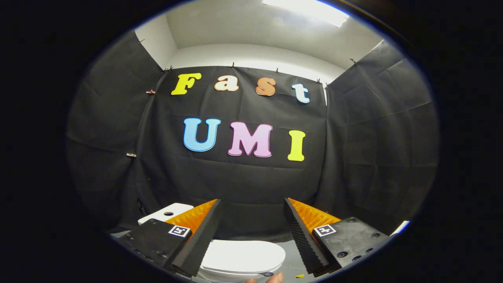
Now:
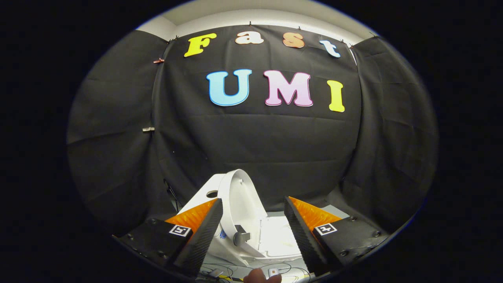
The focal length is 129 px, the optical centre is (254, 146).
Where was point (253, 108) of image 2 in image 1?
[217, 156]
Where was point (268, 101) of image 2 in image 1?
[230, 151]
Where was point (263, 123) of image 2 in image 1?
[223, 169]
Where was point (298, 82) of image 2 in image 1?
[259, 134]
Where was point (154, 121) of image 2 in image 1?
[137, 149]
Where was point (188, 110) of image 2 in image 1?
[164, 147]
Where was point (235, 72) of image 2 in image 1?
[207, 120]
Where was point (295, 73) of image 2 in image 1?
[259, 125]
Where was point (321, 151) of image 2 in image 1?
[277, 196]
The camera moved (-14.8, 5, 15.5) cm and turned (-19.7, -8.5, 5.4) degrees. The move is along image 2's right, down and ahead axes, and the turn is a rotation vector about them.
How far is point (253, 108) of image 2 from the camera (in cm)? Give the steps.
Match in image 1: (217, 156)
Lens distortion: too large to triangulate
Depth ≈ 81.9 cm
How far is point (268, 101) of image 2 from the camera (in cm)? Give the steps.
Match in image 1: (230, 151)
Lens distortion: too large to triangulate
Depth ≈ 81.4 cm
